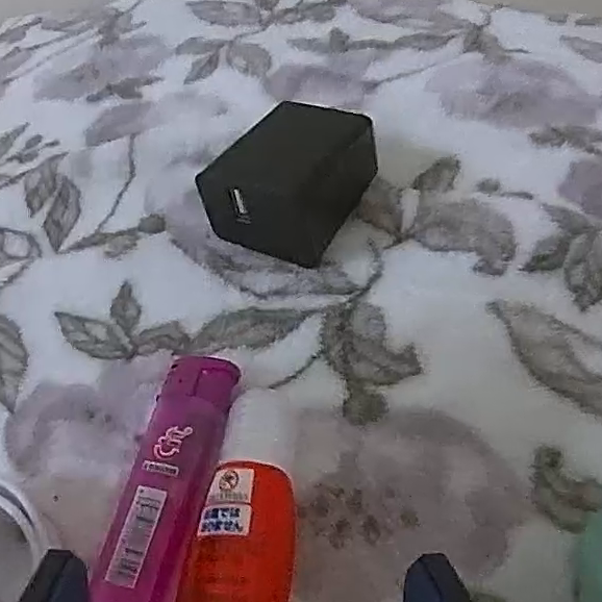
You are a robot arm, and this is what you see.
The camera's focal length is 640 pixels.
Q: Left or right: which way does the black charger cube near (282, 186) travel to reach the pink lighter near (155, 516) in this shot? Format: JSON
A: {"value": "left"}
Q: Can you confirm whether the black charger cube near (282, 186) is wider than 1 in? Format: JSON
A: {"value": true}
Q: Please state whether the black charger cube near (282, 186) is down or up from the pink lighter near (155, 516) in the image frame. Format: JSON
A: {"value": "up"}
